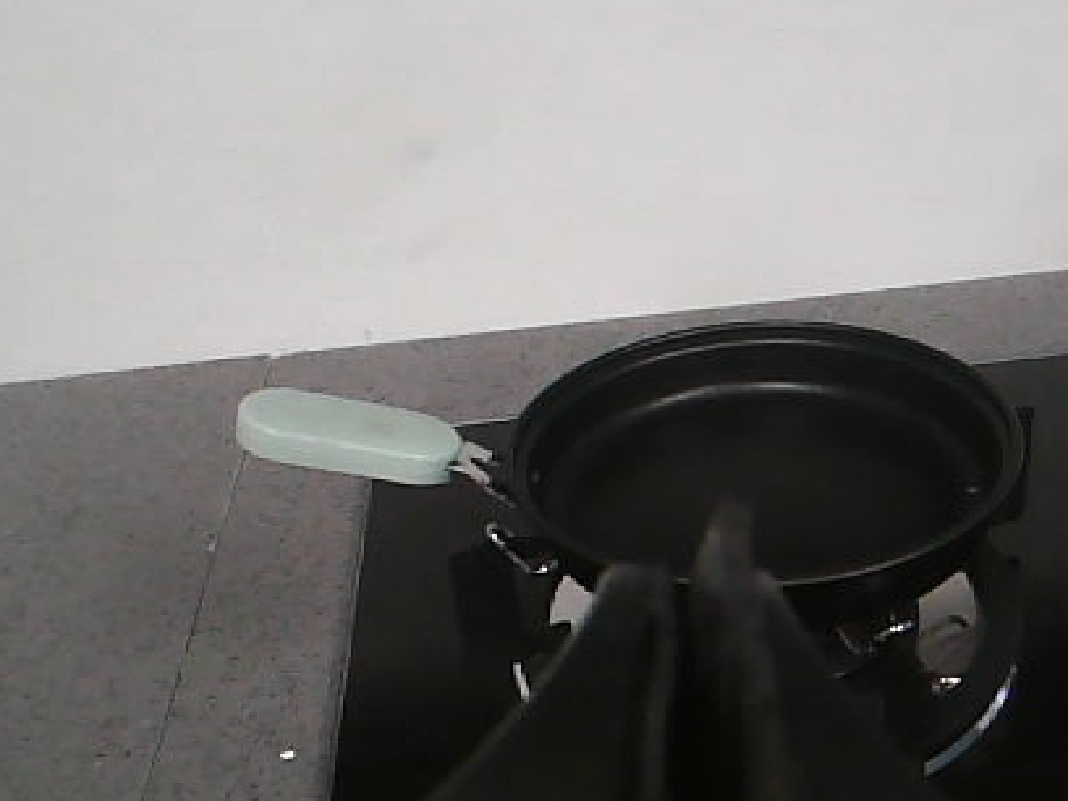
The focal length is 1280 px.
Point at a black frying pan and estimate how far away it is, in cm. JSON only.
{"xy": [870, 454], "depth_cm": 45.4}
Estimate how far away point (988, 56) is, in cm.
65.7
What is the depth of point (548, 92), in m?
0.63
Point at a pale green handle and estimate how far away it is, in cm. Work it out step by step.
Position in the image: (299, 427)
Edges: (236, 417), (458, 454)
Apparent size = sqrt((458 - 236)**2 + (454 - 417)**2) = 225 px
True size ~ 6.5 cm
Distance from the camera = focal length * true size / apparent size = 1280 * 6.5 / 225 = 37.0 cm
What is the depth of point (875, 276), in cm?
71.0
